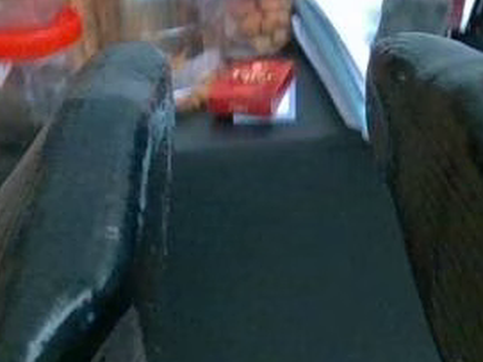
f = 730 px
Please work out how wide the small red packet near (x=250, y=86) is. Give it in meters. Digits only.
0.076

